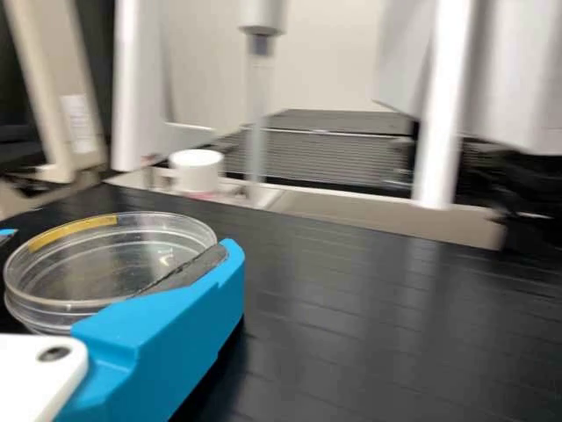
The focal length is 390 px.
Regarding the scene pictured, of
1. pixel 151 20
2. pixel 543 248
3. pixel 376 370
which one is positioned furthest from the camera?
pixel 151 20

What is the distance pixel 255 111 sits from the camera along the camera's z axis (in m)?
0.27

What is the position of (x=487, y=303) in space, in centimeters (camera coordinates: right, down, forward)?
(8.3, 3.7, 15.9)

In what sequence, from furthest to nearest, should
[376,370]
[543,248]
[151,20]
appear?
[151,20]
[543,248]
[376,370]

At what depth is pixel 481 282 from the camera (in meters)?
0.17

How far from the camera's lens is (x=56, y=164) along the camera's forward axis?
303mm

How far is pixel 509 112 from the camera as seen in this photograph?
0.21 meters

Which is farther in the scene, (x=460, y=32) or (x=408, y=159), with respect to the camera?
(x=408, y=159)

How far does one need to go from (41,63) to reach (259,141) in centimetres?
16.0

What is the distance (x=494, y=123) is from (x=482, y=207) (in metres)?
0.07

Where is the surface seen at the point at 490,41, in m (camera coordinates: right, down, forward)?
(0.117, -0.094, 0.222)

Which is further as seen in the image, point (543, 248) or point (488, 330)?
point (543, 248)

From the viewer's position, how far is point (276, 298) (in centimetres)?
16.2

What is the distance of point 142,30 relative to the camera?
1.042ft

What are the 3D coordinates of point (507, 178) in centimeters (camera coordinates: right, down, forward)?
(13.4, -1.9, 23.5)

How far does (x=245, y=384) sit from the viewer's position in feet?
0.40

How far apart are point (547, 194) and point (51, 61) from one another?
1.079 feet

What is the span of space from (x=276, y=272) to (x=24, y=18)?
0.800 feet

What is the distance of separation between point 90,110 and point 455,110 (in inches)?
10.50

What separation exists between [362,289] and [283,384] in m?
0.06

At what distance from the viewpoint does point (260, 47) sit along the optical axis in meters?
0.26

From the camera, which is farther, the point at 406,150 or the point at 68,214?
the point at 406,150

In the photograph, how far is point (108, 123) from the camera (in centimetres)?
33.4
